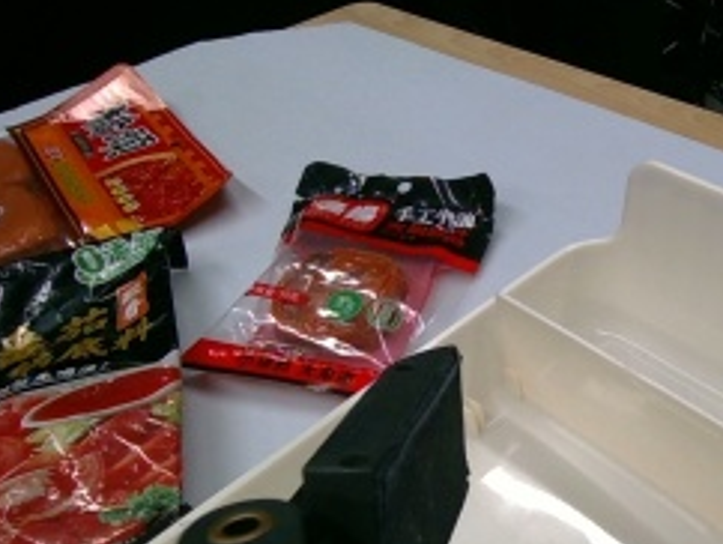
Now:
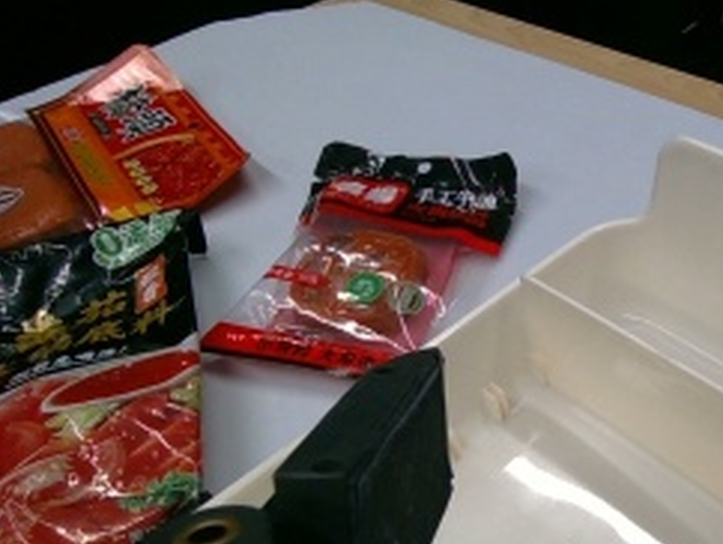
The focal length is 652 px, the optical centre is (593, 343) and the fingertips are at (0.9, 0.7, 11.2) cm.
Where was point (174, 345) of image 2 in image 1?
[156, 360]
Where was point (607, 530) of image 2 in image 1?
[580, 538]
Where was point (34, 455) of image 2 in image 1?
[14, 470]
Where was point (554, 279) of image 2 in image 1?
[528, 297]
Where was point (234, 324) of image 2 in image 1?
[215, 340]
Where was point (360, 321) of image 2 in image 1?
[339, 337]
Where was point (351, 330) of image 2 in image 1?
[330, 345]
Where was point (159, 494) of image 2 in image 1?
[139, 507]
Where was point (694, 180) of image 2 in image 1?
[662, 203]
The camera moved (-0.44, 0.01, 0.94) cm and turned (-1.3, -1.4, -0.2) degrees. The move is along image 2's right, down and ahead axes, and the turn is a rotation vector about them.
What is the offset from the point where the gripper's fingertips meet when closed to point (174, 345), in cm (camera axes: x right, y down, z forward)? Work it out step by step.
In image 1: (156, 360)
Lens distortion: small
With the camera's turn undone = (156, 360) rotated by (1.3, 1.4, 0.2) degrees = (179, 344)
Shift in x = 179 - 174 = 5 px, too small to triangulate
Estimated depth ≈ 26.2 cm
Right of the camera ≈ -17.0 cm
Down from the camera ≈ 0.1 cm
Offset = (right, down, depth) - fingertips = (-17.0, 0.1, 26.2) - (0.9, 0.7, 11.2) = (-17.9, -0.6, 15.0) cm
Between the fingers? no
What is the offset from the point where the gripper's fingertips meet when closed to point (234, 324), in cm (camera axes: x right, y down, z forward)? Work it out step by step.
In image 1: (215, 340)
Lens distortion: small
With the camera's turn undone = (215, 340) rotated by (1.3, 1.4, 0.2) degrees = (236, 324)
Shift in x = 236 - 234 = 2 px, too small to triangulate
Estimated depth ≈ 28.2 cm
Right of the camera ≈ -15.7 cm
Down from the camera ≈ -0.8 cm
Offset = (right, down, depth) - fingertips = (-15.7, -0.8, 28.2) - (0.9, 0.7, 11.2) = (-16.6, -1.5, 17.0) cm
Between the fingers? no
